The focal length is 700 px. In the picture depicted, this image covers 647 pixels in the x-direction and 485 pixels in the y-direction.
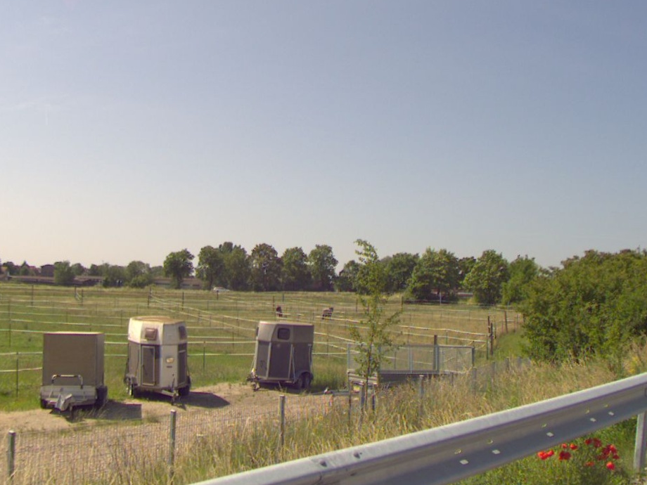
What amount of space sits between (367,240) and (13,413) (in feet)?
38.9

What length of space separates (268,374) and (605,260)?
16710 millimetres

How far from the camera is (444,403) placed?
16357 mm

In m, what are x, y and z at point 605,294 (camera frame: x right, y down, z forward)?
(11.21, 2.05, 29.56)

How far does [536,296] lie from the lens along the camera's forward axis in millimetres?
31014

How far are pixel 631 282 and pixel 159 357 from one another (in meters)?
19.8

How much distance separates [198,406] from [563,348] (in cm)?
1470

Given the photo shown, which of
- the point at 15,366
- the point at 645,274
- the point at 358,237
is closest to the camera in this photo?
the point at 358,237

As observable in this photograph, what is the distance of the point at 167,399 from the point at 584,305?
16.3 meters

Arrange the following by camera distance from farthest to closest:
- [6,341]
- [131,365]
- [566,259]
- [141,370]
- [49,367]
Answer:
[6,341] → [566,259] → [131,365] → [141,370] → [49,367]

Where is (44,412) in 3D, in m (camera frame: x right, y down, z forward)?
(-8.41, 4.92, 20.07)

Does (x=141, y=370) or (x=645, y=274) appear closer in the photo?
(x=141, y=370)

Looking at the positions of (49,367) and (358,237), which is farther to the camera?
(49,367)

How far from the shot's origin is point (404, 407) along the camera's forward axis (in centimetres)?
1526

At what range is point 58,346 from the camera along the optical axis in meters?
20.5

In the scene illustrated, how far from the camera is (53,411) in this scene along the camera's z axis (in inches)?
797

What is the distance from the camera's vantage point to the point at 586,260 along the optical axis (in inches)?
1264

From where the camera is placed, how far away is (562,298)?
31.2 metres

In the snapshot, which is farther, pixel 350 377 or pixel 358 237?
pixel 350 377

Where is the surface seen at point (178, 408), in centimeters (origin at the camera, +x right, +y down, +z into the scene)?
(-476, 522, 2219)

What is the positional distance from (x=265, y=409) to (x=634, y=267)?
17683 millimetres

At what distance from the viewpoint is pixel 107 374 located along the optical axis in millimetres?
26783

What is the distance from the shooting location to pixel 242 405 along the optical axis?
23870 millimetres
